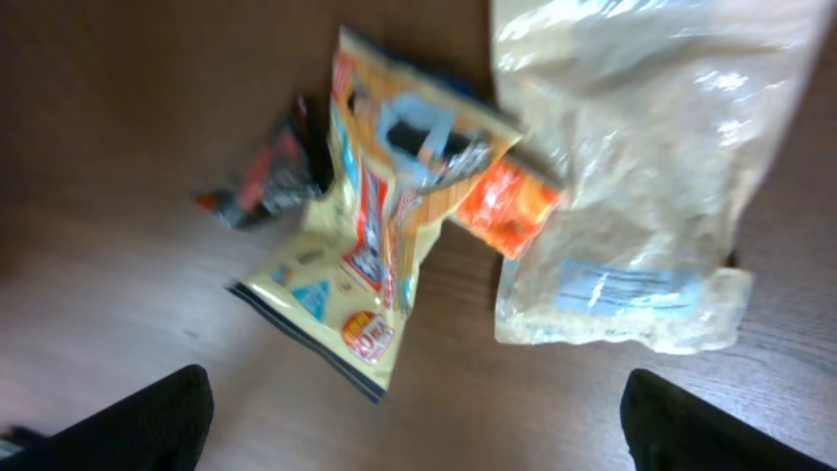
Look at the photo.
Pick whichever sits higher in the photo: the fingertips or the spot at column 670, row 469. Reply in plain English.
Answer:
The fingertips are higher in the photo.
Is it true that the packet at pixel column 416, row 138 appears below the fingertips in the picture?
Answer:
No.
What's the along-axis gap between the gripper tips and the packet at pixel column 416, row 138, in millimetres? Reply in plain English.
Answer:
Depth-wise, along the approach, the packet at pixel column 416, row 138 lies in front of the fingers by 177 millimetres.
